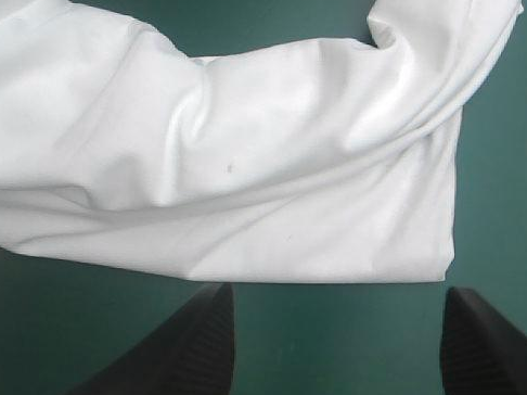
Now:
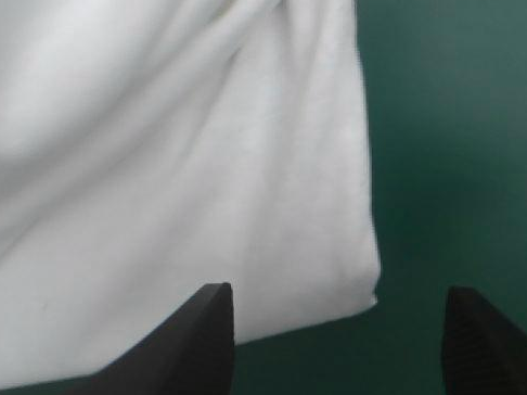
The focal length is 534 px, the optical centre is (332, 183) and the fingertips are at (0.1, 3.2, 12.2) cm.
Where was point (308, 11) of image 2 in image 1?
[441, 138]
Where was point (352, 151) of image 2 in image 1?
[449, 198]
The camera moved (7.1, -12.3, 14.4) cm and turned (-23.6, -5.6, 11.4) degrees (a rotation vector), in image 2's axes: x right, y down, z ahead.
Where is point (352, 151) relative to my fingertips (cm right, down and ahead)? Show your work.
In image 1: (449, 198)
Lens distortion: small
Corrected for the turn = (449, 198) rotated by (23.6, 5.6, -11.4) degrees = (496, -67)
Parallax in y = -67 - 151 = -218 px
Pixels from centre = -67 - 183 = -250 px
Depth = (focal length * move down - pixels from centre * move ahead) / parallax = (534 * (-12.3) - (-250) * 14.4) / (-218) = (-6568.2 - (-3600)) / (-218) = -2968.2 / (-218) = 13.6 cm
Right of the camera = (x - centre x) * depth / focal length = (352 - 332) * 13.6 / 534 = 0.5 cm
Down from the camera = (y - centre y) * depth / focal length = (151 - 183) * 13.6 / 534 = -0.8 cm
Offset = (right, down, depth) - fingertips = (0.5, -0.8, 13.6) - (0.1, 3.2, 12.2) = (0.4, -4.0, 1.4) cm
Between the fingers? no
